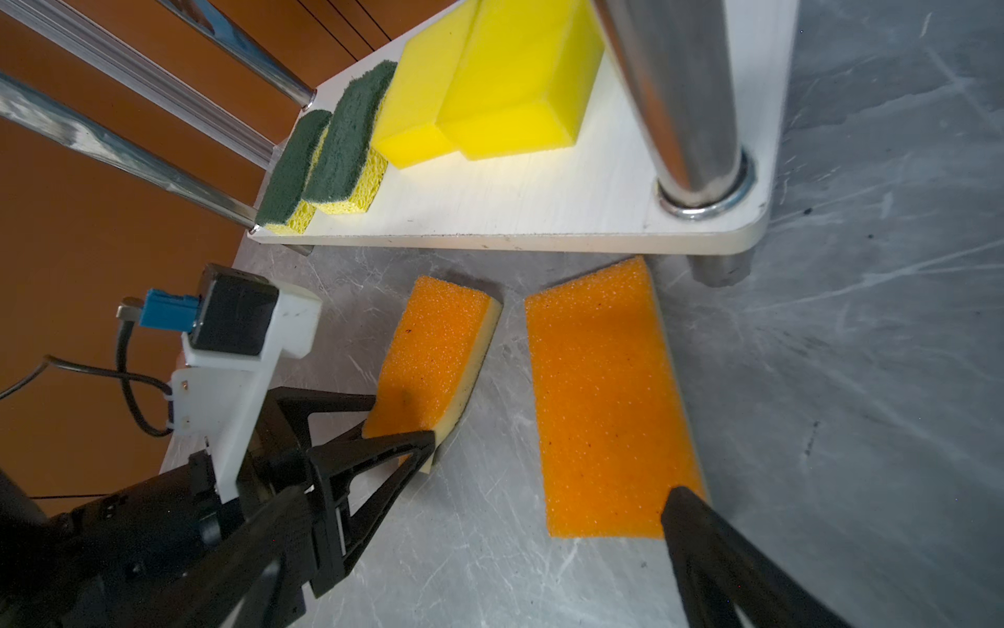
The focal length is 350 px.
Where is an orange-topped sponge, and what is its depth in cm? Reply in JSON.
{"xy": [618, 454], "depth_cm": 15.5}
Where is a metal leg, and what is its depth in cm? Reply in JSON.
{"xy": [719, 271], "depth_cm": 15.8}
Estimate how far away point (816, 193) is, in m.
0.159
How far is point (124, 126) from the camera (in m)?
0.595
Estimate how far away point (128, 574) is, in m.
0.138
